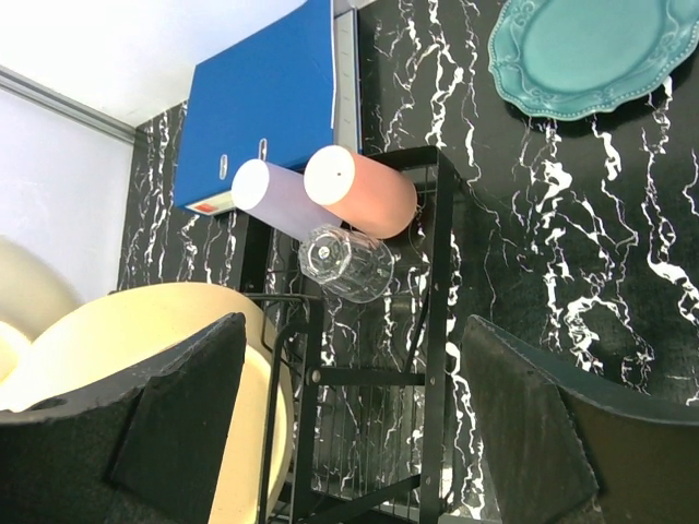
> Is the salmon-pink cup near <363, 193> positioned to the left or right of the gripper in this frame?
Right
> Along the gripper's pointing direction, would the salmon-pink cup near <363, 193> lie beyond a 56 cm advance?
No
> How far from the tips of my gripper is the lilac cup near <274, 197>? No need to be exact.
35 cm
